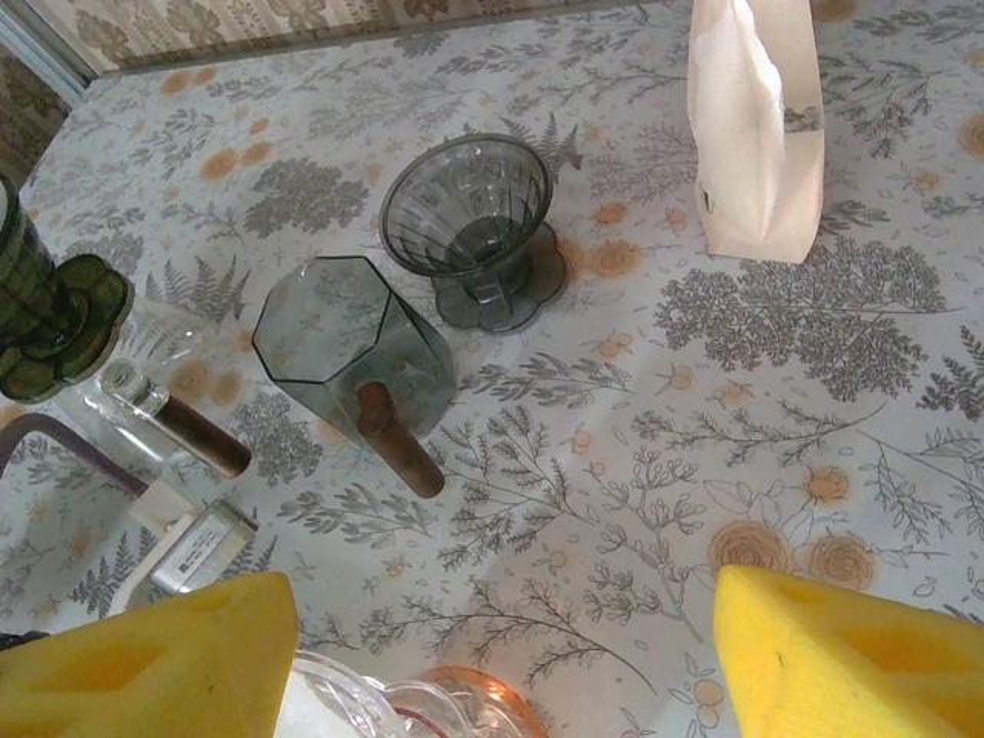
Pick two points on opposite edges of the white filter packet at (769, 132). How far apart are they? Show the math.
Actual size ≈ 6.7 cm
Edges: (692, 132), (823, 132)
Apparent size = 823 - 692 = 131 px
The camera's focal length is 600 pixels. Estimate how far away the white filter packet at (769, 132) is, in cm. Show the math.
Distance from the camera = focal length · actual size / apparent size = 600 · 6.7 / 131 = 30.7 cm
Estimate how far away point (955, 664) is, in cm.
6.4
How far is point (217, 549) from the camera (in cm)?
25.8
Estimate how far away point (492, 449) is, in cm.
36.5
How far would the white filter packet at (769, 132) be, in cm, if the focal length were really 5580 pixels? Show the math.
Distance from the camera = focal length · actual size / apparent size = 5580 · 6.7 / 131 = 285.4 cm
